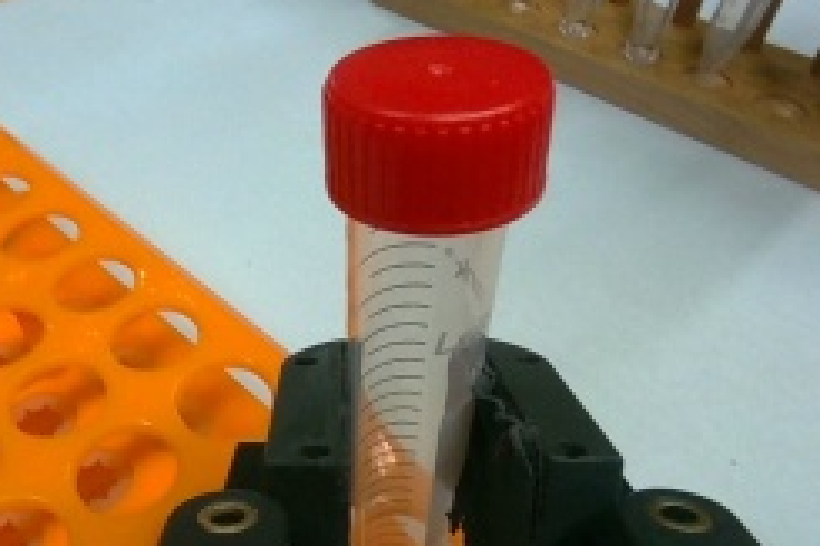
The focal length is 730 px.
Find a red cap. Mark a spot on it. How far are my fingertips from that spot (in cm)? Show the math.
Where the fingertips would meet: at (403, 428), depth ≈ 11.4 cm
Red cap: at (436, 102), depth ≈ 5.7 cm
Forward = object depth − fingertip depth = 5.7 − 11.4 = -5.7 cm
Right of the fingertips ≈ -0.2 cm
Down from the fingertips ≈ -2.9 cm
Total distance = √(forward² + right² + down²) = √((-5.7)² + (-0.2)² + (-2.9)²) = 6.4 cm
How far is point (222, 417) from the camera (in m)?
0.14
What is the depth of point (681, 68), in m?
0.29
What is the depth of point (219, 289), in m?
0.23
